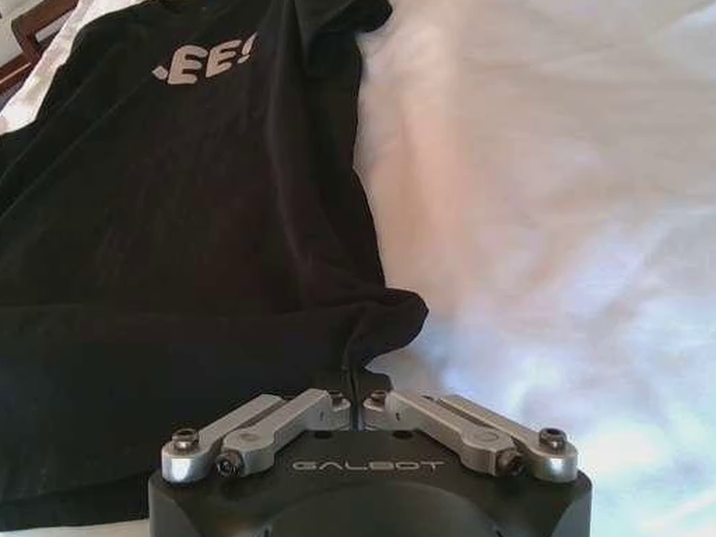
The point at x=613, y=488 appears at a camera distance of 20.5 centimeters.
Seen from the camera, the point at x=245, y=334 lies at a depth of 26.4 centimeters.
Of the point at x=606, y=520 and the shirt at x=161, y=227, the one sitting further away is the shirt at x=161, y=227.
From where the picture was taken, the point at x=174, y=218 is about 37.0 centimeters away.
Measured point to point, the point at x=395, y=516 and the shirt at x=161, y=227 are 31.3 centimeters apart.
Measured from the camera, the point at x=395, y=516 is 10.1 centimeters away.
